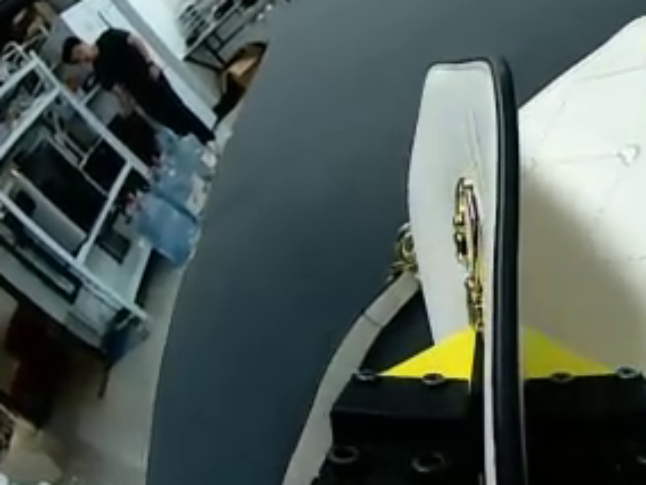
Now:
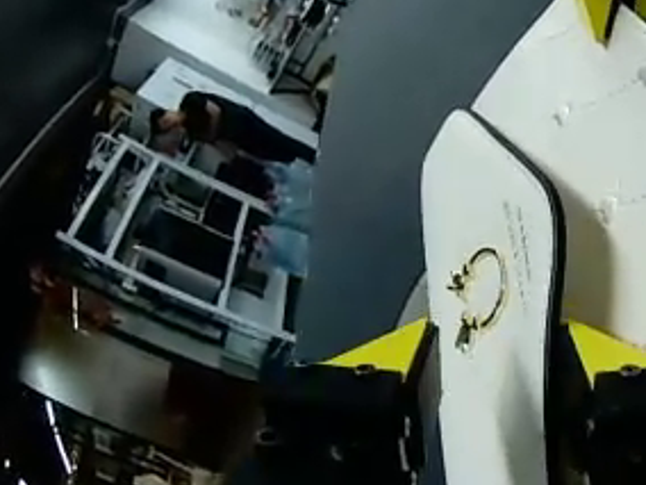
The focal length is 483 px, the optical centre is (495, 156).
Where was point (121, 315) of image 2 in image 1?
out of view
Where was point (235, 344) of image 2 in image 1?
[84, 304]
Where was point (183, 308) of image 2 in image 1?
[42, 250]
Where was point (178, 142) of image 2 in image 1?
[83, 78]
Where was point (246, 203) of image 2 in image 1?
[130, 163]
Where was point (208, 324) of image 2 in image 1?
[63, 275]
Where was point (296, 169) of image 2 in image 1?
[188, 144]
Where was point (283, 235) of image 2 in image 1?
[157, 206]
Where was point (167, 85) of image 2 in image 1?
[90, 17]
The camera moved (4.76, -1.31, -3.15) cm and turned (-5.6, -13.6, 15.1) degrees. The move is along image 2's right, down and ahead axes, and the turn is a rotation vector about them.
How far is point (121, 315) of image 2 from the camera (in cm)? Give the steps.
Same point in image 1: out of view, so can't triangulate
Depth by eye ≈ 232.1 cm
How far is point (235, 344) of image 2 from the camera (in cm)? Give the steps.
Same point in image 1: (84, 304)
Lens distortion: too large to triangulate
Depth by eye ≈ 283.0 cm
